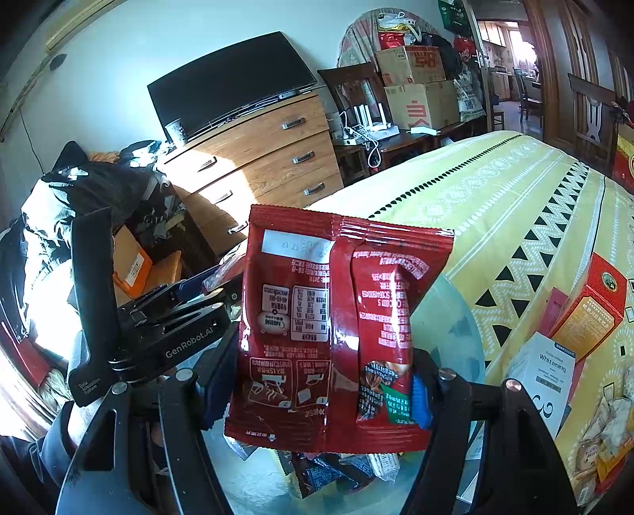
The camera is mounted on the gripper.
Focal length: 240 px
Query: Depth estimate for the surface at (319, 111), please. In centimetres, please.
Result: The surface at (319, 111) sits about 97.8 centimetres away.
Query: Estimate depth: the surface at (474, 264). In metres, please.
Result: The depth is 0.372 metres.
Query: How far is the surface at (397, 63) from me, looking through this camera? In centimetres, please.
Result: 107.2 centimetres.
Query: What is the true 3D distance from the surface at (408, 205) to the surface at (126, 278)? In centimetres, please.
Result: approx 95.2 centimetres
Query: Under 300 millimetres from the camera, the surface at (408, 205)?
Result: nope
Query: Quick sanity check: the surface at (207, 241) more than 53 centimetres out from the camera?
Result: yep
